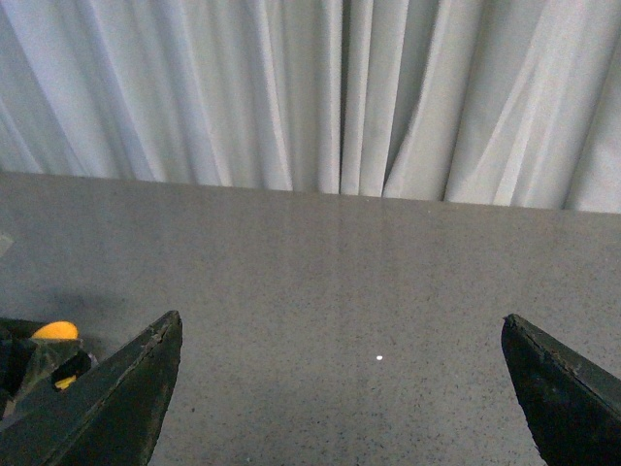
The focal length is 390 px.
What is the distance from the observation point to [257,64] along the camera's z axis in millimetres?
571

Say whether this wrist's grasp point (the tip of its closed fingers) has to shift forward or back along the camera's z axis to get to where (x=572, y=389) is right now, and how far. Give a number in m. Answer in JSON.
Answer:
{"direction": "back", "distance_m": 0.025}

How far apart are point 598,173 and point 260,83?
50.9 centimetres

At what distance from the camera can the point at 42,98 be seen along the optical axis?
2.293 ft

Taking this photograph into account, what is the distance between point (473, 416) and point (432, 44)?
43.3 centimetres

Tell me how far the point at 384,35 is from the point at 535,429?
20.23 inches

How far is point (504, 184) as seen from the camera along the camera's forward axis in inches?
23.07

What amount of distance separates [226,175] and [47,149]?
380mm

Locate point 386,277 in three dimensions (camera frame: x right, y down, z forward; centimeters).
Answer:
(9.4, 4.9, 48.0)

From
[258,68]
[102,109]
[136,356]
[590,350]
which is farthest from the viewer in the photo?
[102,109]

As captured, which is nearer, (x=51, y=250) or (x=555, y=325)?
(x=555, y=325)

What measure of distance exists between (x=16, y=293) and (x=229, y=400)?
32.9 centimetres

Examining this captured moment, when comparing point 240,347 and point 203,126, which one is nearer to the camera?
point 240,347

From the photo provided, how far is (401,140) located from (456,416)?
401 millimetres

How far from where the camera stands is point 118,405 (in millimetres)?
71

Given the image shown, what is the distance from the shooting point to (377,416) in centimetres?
32.4

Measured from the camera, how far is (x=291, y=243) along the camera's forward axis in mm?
554

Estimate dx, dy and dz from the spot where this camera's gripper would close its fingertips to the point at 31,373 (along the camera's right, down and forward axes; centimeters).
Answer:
(-20.7, 7.4, 17.2)

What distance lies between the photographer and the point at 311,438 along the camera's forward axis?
31.0cm

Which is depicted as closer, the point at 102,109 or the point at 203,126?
the point at 203,126

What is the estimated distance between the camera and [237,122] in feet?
2.154

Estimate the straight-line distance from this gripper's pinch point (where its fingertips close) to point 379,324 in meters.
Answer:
0.327

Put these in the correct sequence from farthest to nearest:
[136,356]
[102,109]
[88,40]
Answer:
[102,109], [88,40], [136,356]

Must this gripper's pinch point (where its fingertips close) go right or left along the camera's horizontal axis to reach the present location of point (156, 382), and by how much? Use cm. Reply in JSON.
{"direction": "left", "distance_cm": 4.2}

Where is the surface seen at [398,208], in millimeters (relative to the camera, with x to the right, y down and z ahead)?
(141, -48, 626)

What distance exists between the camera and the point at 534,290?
45.0cm

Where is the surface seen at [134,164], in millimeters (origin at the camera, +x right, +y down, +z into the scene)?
(-339, -141, 739)
